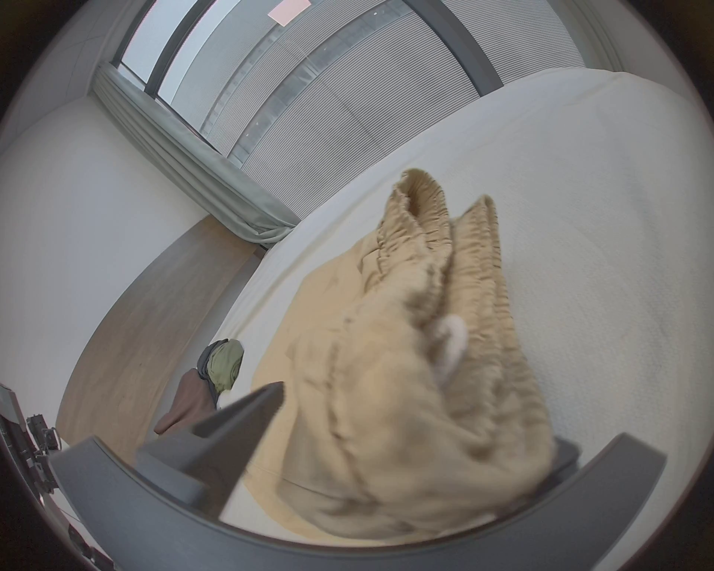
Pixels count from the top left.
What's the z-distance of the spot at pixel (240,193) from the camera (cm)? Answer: 93.2 centimetres
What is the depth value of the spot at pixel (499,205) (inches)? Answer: 5.6 inches
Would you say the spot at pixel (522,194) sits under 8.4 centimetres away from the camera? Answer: no
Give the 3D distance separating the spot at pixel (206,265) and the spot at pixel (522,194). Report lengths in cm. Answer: 121.6 centimetres
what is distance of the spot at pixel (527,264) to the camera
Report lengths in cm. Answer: 9.8 centimetres
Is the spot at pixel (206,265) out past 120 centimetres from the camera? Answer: no
